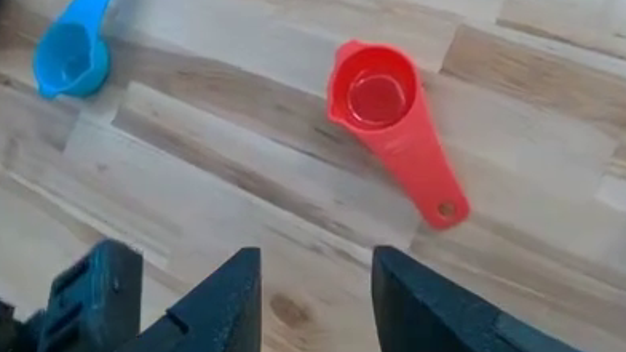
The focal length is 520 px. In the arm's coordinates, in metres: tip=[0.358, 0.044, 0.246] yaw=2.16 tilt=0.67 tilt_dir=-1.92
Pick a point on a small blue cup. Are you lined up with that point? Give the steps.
Small blue cup: at (74, 58)
Spot straight below the gripper: (457, 267)
Gap right in the picture: about -0.315 m
Gap up in the picture: about 0.185 m
Picture right, in the arm's axes = (cos(yaw), sin(yaw)) = (cos(2.16), sin(2.16)) = (-0.556, 0.831)
Picture up, in the arm's axes = (-sin(yaw), cos(yaw)) = (-0.831, -0.556)
Move = gap right * picture right + gap up * picture up = -0.315 * (-0.556, 0.831) + 0.185 * (-0.831, -0.556) = (0.021, -0.365) m
New position = tip + move = (0.358, 0.044) + (0.021, -0.365) = (0.379, -0.321) m
Length of the move = sqrt(0.021^2 + (-0.365)^2) = 0.366 m
Lined up (within 0.02 m)? 0.366 >= 0.02, so no
